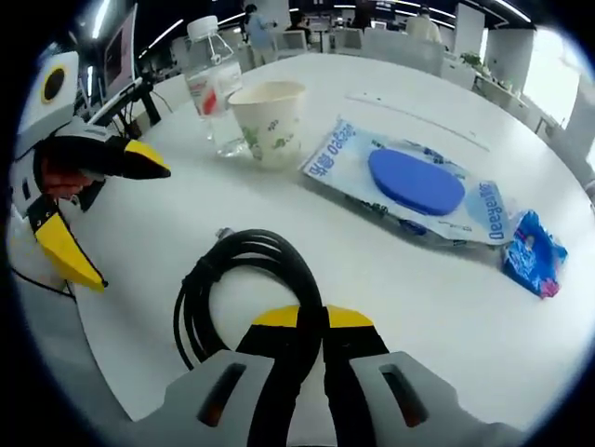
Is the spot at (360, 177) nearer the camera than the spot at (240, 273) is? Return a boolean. False
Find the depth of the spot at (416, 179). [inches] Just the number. 6.7
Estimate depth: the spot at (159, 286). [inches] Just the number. 5.2
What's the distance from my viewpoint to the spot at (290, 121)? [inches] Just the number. 6.2
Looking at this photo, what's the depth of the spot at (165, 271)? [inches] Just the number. 5.5
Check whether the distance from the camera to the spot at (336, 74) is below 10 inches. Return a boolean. False
